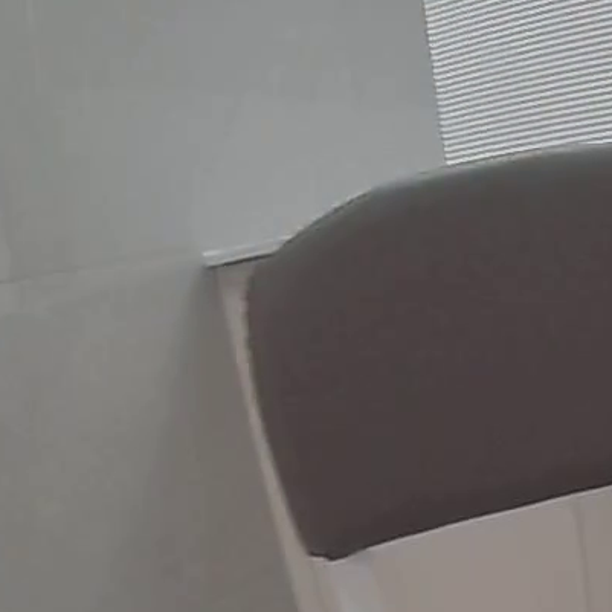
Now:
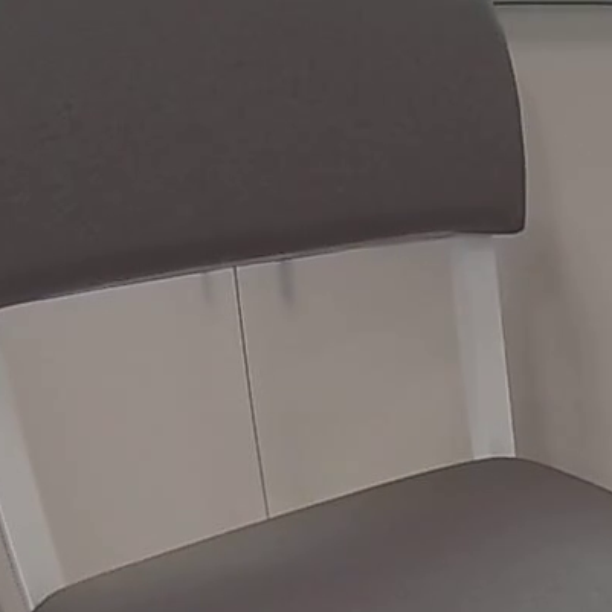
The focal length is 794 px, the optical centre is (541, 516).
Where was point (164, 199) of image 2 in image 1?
[529, 438]
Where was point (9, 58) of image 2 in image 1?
[375, 313]
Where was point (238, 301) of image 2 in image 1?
hidden
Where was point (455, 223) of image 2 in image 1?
out of view
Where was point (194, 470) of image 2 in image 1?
out of view
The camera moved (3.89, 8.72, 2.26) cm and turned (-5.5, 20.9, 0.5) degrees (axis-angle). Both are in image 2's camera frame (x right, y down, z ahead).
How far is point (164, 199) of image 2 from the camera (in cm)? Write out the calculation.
Match in image 1: (529, 438)
Lens distortion: too large to triangulate
Estimated depth ≈ 39.1 cm
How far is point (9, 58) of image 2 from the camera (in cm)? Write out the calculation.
Match in image 1: (375, 313)
Lens distortion: too large to triangulate
Estimated depth ≈ 31.9 cm
